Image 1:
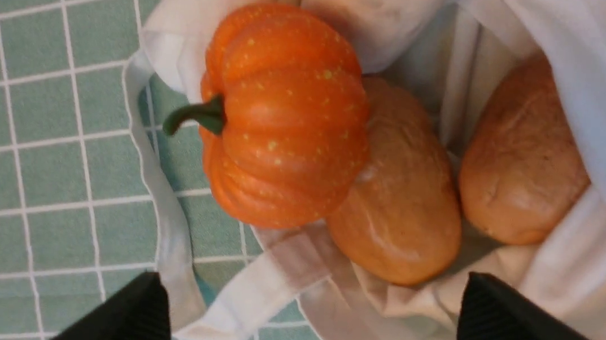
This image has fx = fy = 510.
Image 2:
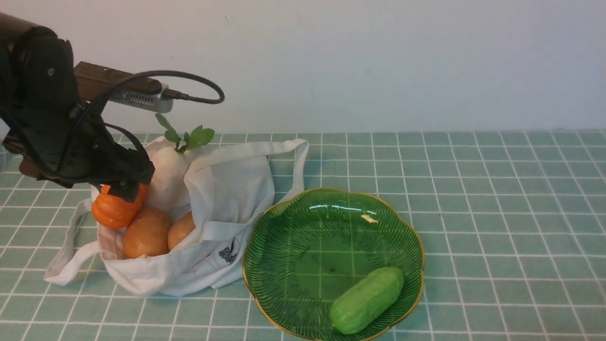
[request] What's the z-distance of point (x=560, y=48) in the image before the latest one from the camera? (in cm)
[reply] approximately 16 cm
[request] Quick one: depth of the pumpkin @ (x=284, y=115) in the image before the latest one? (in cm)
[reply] approximately 17 cm
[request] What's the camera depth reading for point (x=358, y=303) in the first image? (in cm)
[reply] approximately 23 cm
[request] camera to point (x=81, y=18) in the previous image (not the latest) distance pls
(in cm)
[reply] approximately 31 cm
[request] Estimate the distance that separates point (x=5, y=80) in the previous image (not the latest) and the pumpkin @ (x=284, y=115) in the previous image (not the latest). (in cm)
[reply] approximately 23 cm
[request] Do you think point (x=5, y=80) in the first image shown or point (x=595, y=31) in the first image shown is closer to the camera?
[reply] point (x=595, y=31) in the first image shown
